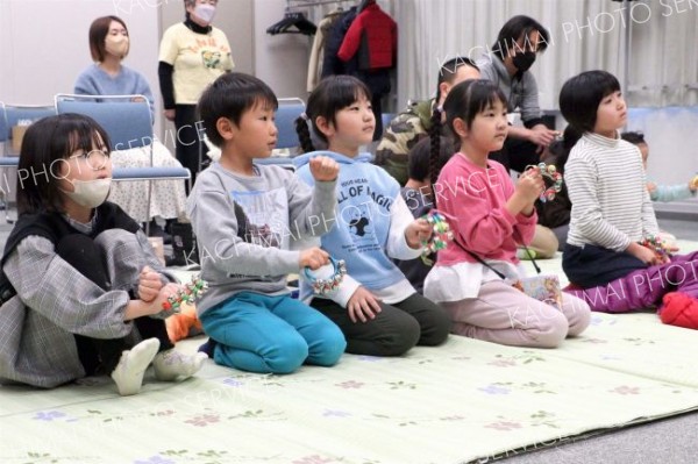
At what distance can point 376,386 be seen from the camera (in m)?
1.82

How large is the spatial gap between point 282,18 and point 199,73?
2334 millimetres

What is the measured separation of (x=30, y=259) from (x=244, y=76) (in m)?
0.64

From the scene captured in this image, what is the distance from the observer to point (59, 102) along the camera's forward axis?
12.0 ft

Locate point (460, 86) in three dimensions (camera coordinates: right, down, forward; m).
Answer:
(0.26, -0.35, 2.32)

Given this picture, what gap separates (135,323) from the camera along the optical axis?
184cm

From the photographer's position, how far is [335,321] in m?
2.14

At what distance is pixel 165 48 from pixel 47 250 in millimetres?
3284

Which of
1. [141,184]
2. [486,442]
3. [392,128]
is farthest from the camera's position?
[141,184]

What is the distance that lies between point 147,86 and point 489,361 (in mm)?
2950

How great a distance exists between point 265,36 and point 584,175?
187 inches

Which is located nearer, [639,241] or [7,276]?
[7,276]

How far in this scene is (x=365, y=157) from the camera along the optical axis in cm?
229

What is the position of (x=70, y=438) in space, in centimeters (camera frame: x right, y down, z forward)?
(-43, 32, 149)

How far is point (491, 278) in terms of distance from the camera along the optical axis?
2.26 metres

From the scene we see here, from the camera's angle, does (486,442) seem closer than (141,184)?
Yes

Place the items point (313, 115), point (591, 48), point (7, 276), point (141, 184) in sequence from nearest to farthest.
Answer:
point (7, 276) → point (313, 115) → point (141, 184) → point (591, 48)

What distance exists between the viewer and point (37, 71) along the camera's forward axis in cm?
609

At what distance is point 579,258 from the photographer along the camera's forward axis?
2.65 meters

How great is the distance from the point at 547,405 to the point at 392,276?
2.10ft

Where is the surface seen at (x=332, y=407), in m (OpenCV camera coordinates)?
(-0.03, 0.30, 1.67)

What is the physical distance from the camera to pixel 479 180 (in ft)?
7.34

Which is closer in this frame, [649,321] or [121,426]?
[121,426]
